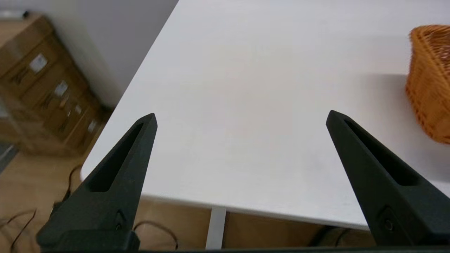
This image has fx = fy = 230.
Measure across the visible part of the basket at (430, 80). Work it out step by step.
Actual span ≈ 17.0 cm
Edges: (427, 25), (427, 135)
Span in the image = 135 − 25 = 110 px
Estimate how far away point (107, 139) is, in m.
0.344
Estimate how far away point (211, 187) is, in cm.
29.8
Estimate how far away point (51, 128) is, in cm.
94.1
